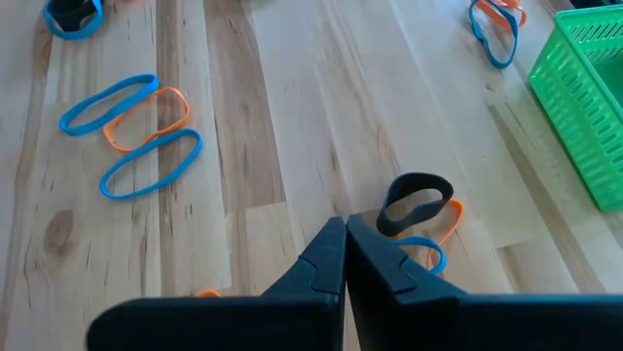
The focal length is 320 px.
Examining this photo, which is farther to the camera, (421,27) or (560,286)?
(421,27)

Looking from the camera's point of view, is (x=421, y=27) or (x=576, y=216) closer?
(x=576, y=216)

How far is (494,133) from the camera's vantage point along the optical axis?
25.3cm

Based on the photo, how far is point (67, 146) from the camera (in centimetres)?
23.3

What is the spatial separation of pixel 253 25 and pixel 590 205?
0.31m

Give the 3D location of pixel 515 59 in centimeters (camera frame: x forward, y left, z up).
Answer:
(28.5, -18.0, 10.5)

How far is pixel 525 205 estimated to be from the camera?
0.23 metres

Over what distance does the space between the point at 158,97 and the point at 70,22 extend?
111 mm

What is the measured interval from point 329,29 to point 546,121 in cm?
20.2

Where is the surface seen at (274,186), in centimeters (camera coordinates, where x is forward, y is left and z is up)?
(22.8, 3.1, -0.8)

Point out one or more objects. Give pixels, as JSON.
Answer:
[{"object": "black rubber band", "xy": [418, 201]}]

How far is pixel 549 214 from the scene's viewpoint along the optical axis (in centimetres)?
22.8

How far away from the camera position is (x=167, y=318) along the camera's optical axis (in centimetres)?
3.4

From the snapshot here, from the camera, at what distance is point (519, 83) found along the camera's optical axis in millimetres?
274

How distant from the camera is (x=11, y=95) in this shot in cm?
24.9

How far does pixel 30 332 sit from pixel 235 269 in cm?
12.2

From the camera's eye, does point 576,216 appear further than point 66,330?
Yes

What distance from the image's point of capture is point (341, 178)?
23.2 cm
